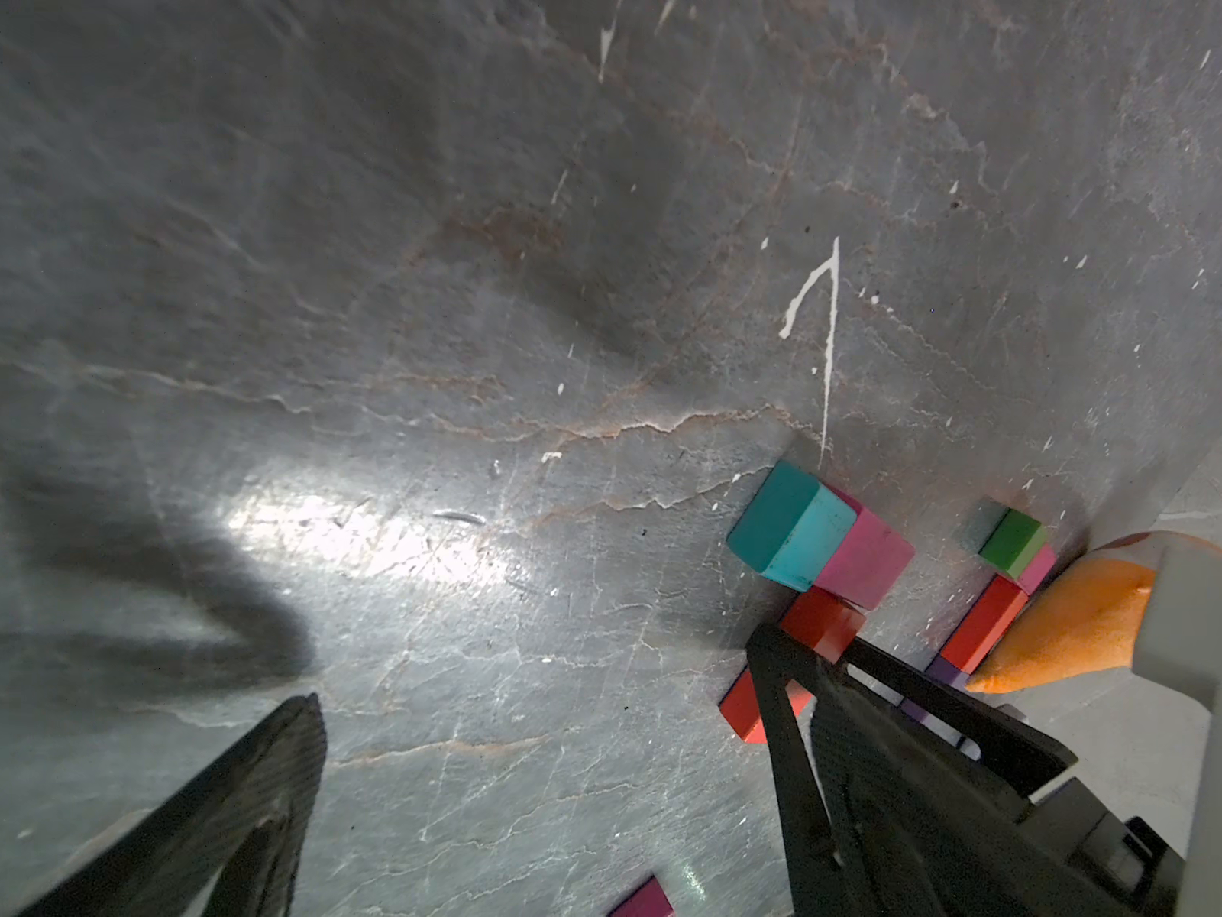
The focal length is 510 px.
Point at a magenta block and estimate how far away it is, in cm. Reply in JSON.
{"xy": [869, 562], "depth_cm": 17.6}
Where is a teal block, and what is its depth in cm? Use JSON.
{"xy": [793, 526], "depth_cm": 14.1}
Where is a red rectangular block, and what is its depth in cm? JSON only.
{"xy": [1001, 600], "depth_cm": 31.7}
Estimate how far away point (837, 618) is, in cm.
18.2
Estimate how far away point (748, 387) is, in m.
0.130
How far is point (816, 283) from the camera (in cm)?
12.6
